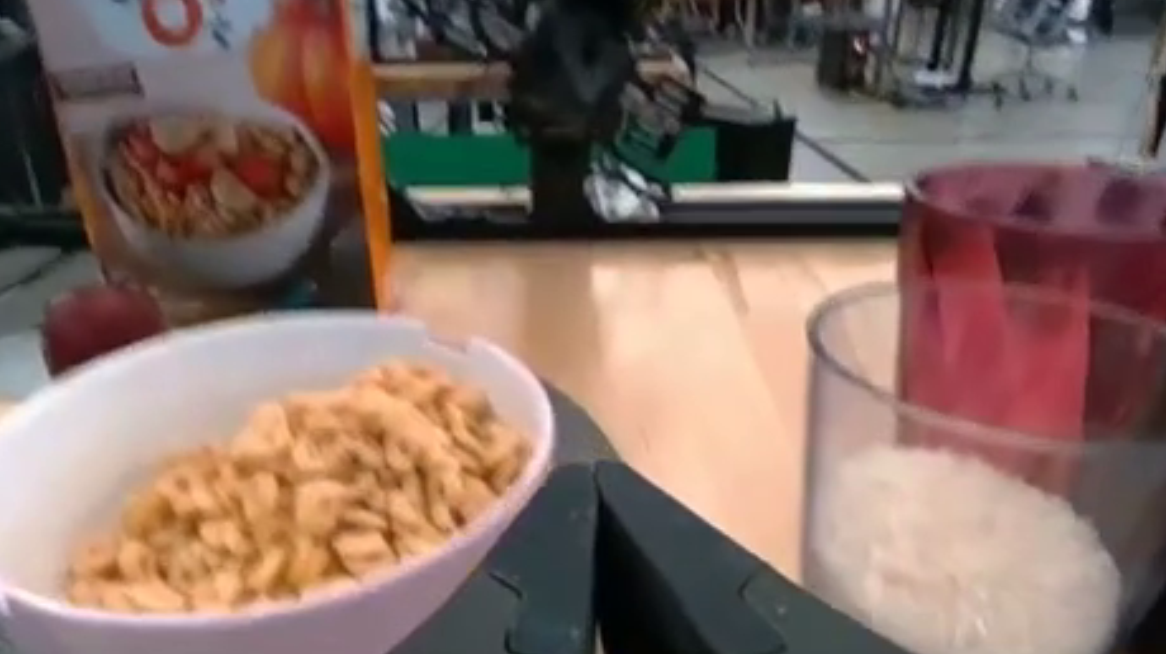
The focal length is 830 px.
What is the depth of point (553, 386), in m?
0.484
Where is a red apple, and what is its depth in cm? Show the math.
Location: (105, 315)
Edge pixels: (44, 341), (152, 297)
Apparent size = √((152 - 44)² + (341 - 297)²) = 117 px
Physical size ≈ 5.4 cm
Distance from the camera = focal length · physical size / apparent size = 830 · 5.4 / 117 = 38.3 cm
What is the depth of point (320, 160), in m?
0.517
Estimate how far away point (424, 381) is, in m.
0.310
